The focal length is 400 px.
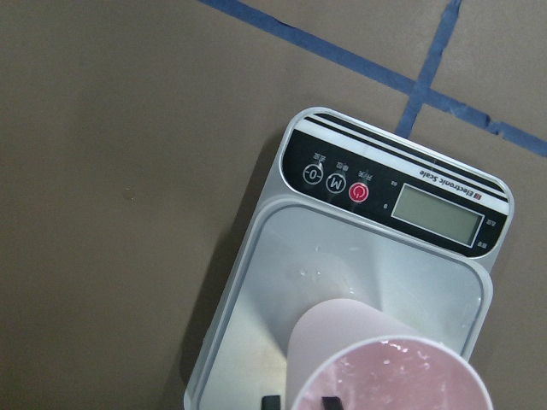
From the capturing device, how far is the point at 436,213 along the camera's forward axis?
0.237 metres

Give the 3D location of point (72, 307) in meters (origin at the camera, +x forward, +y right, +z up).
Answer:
(0.245, -0.124, -0.062)

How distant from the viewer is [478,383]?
180mm

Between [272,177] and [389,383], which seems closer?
[389,383]

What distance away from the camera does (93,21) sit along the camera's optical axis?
0.232 metres

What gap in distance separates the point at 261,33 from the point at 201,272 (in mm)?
150

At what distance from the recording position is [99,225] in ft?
0.794

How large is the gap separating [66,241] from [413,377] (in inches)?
8.23

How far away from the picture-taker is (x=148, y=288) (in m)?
0.247

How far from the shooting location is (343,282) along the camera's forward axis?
232 mm

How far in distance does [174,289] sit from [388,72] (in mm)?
189

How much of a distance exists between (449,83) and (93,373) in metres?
0.288

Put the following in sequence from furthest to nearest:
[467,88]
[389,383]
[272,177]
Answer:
[467,88] > [272,177] > [389,383]

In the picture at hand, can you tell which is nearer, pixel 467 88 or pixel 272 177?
pixel 272 177

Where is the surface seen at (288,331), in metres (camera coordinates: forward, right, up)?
(0.234, 0.009, -0.073)

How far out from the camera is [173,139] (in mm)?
241

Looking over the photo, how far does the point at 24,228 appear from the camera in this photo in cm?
23.9

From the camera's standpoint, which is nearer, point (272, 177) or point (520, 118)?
point (272, 177)

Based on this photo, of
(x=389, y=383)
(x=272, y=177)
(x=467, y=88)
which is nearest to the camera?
(x=389, y=383)

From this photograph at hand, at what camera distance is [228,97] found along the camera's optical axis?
0.241 m

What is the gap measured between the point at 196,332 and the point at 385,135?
0.552 ft

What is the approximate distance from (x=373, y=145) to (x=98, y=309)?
7.68 inches

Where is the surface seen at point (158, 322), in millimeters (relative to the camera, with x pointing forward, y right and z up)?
(249, -72, -72)
